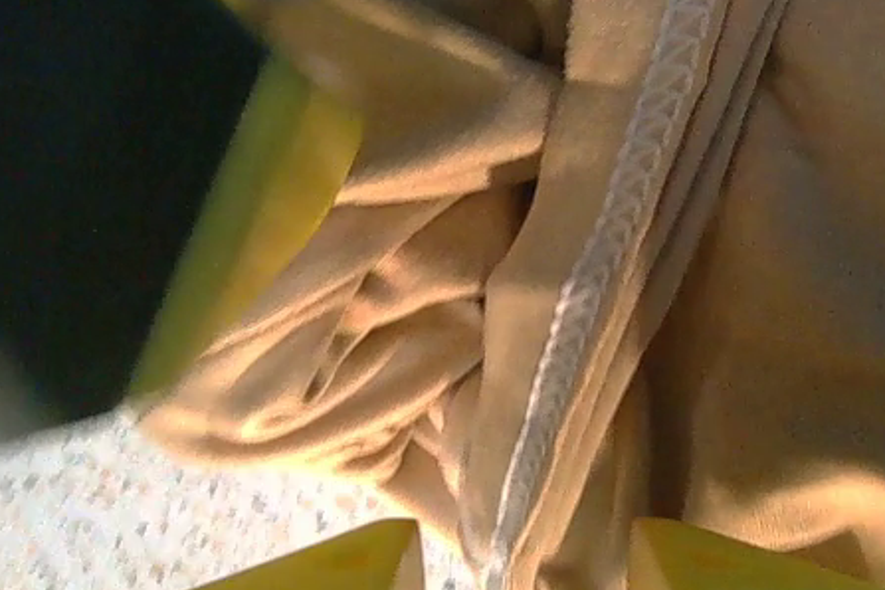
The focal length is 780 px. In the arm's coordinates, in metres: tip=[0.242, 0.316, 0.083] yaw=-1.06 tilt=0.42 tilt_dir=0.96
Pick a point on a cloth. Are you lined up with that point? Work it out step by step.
Cloth: at (733, 228)
Going straight down, the gripper lands at: (544, 514)
Offset right in the picture ≈ 0.024 m
Offset up in the picture ≈ 0.039 m
Picture right, in the arm's axes = (cos(yaw), sin(yaw)) = (cos(-1.06), sin(-1.06)) = (0.489, -0.872)
Picture up, in the arm's axes = (-sin(yaw), cos(yaw)) = (0.872, 0.489)
Move = offset right × picture right + offset up × picture up = 0.024 × (0.489, -0.872) + 0.039 × (0.872, 0.489) = (0.046, -0.002) m
New position = tip + move = (0.242, 0.316) + (0.046, -0.002) = (0.288, 0.314) m
Distance to move = √(0.046² + (-0.002)²) = 0.046 m
Lined up (within 0.02 m)? 0.046 ≥ 0.02, so no
